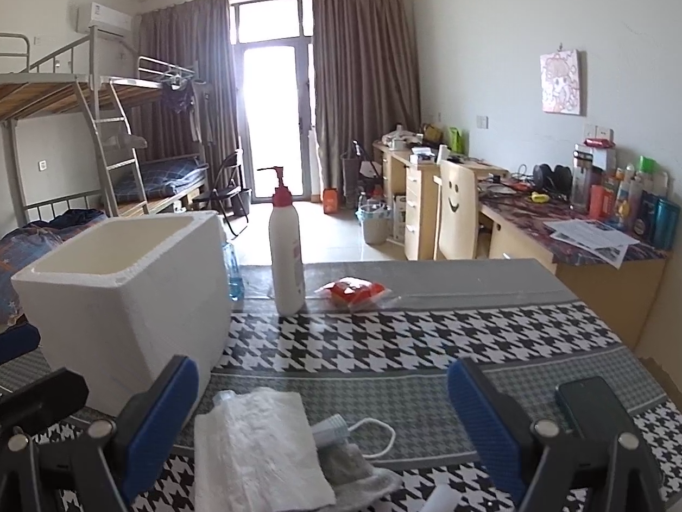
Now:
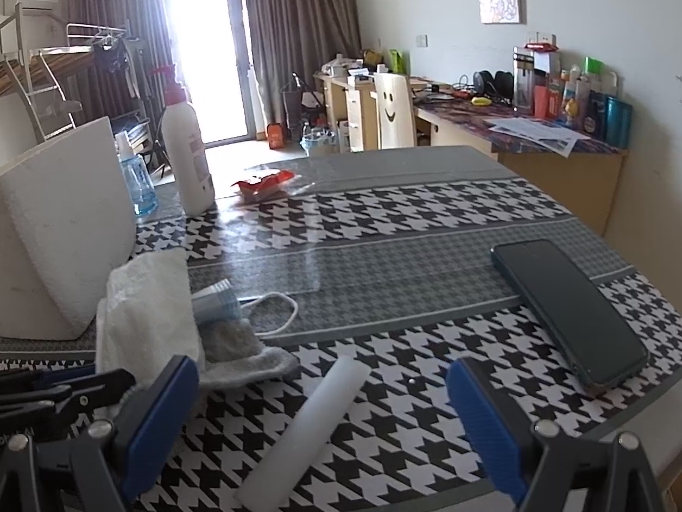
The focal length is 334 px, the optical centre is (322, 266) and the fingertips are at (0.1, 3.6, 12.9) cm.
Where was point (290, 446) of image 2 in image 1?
out of view
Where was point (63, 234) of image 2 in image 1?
[173, 338]
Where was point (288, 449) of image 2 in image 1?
out of view
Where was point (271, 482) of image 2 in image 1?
out of view
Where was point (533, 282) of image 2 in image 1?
[585, 419]
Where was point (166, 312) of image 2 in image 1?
[293, 444]
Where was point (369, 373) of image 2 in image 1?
[460, 498]
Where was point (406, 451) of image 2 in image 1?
out of view
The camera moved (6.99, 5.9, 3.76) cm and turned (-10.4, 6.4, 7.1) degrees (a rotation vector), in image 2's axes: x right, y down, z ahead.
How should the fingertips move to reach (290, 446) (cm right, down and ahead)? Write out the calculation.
Same point in image 1: out of view, so can't triangulate
Depth ≈ 14.9 cm
Right of the camera ≈ -1.6 cm
Down from the camera ≈ 9.0 cm
Offset = (right, down, depth) − fingertips = (-1.6, 9.0, 14.9) − (0.1, 3.6, 12.9) = (-1.7, 5.4, 2.0) cm
If I closed now, would that point be between the fingertips? no
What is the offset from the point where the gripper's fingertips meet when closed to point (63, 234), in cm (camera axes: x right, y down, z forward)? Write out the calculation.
Same point in image 1: (173, 338)
Lens distortion: too large to triangulate
Depth ≈ 21.6 cm
Right of the camera ≈ -21.7 cm
Down from the camera ≈ -2.7 cm
Offset = (right, down, depth) − fingertips = (-21.7, -2.7, 21.6) − (0.1, 3.6, 12.9) = (-21.8, -6.3, 8.7) cm
If I closed now, would that point be between the fingertips? no
